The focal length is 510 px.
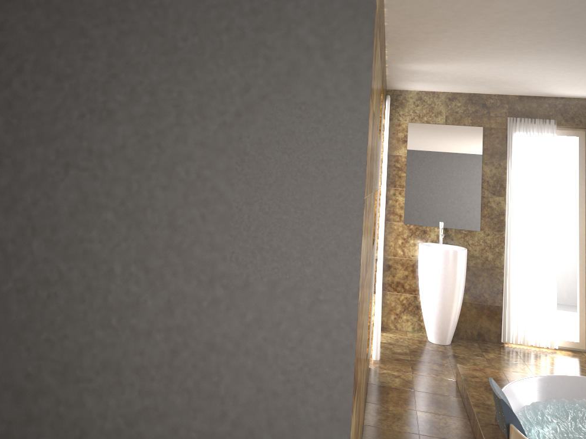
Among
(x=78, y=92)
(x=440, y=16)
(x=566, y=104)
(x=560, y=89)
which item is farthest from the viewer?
(x=566, y=104)

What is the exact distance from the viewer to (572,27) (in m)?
2.90

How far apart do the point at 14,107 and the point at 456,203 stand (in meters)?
4.42

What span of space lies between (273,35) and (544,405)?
328cm

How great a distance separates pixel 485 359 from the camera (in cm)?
495

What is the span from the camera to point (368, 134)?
1790 mm

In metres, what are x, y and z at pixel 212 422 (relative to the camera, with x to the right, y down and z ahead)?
(-0.28, 0.68, 1.96)

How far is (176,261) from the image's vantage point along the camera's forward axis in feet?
6.41

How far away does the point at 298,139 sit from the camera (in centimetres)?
184

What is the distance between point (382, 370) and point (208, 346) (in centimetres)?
281

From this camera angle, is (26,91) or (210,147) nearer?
(210,147)

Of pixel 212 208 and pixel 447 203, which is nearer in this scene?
pixel 212 208

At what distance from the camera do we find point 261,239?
189 cm

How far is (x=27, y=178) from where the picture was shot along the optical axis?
205 centimetres

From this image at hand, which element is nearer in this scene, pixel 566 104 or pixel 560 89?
pixel 560 89

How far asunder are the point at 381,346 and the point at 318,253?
11.3ft

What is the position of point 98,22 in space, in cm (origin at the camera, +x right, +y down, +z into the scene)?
(-79, -79, 195)

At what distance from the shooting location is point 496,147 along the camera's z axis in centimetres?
531

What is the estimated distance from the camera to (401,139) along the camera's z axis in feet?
18.0

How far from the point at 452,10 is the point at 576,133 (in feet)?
10.6

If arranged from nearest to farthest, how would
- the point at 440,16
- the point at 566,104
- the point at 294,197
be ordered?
the point at 294,197
the point at 440,16
the point at 566,104

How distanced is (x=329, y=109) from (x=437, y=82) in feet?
11.4

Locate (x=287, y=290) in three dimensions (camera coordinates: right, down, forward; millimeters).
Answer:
(-20, 239, 1882)
